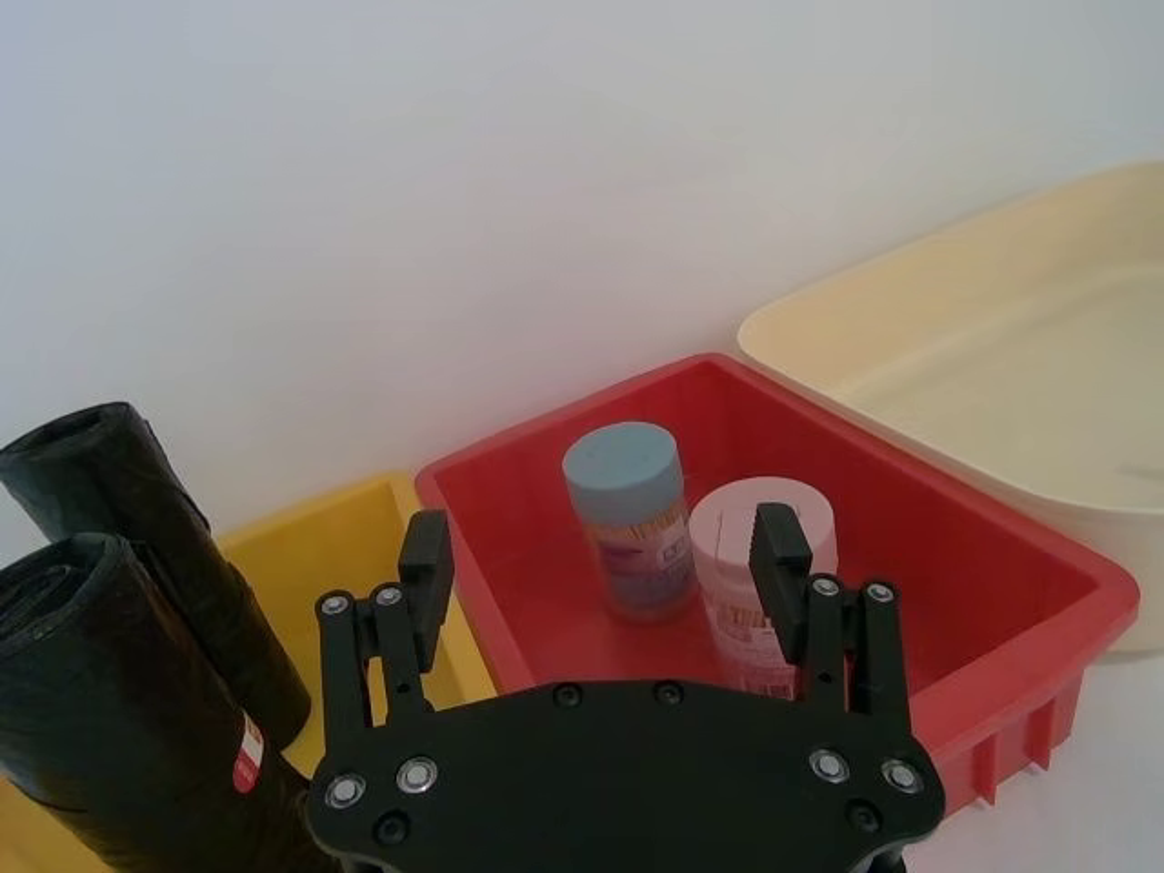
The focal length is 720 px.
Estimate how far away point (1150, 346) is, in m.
0.42
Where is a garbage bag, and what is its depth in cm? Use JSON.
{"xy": [155, 717], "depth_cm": 16.8}
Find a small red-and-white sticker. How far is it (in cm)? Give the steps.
Position in the image: (246, 746)
Edge pixels: (241, 791), (257, 726)
Size in the image = sqrt((257 - 241)^2 + (791 - 726)^2) = 67 px
Physical size ≈ 1.8 cm
Distance from the camera = focal length * physical size / size in the image = 720 * 1.8 / 67 = 19.3 cm
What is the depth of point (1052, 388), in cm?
41.0
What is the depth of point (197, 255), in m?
0.30
